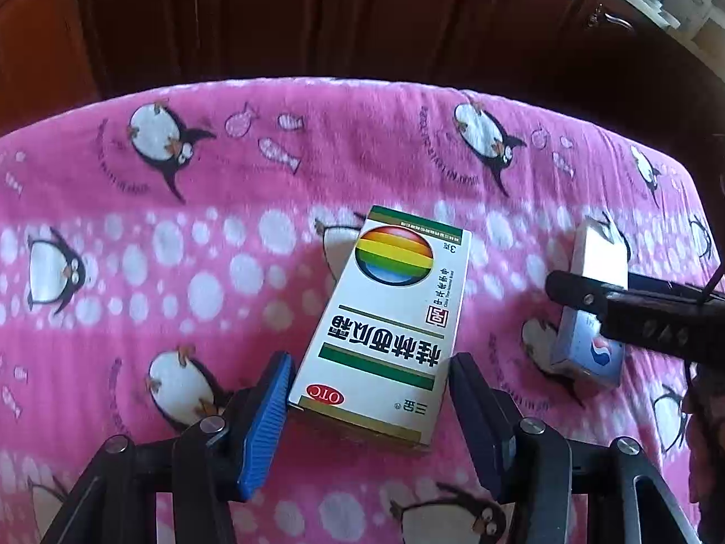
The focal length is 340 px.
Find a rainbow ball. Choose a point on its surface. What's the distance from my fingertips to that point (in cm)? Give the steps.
Where the fingertips would meet: pixel (370, 367), depth ≈ 13.1 cm
Rainbow ball: pixel (393, 255), depth ≈ 13.7 cm
Forward = object depth - fingertip depth = 13.7 - 13.1 = 0.6 cm
Right of the fingertips ≈ 0.9 cm
Down from the fingertips ≈ -4.4 cm
Total distance = sqrt(forward^2 + right^2 + down^2) = sqrt(0.6^2 + 0.9^2 + (-4.4)^2) = 4.5 cm
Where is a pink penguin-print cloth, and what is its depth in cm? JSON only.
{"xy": [115, 242], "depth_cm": 15.3}
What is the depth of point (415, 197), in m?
0.19
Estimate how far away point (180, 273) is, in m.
0.16
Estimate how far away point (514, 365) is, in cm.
16.9
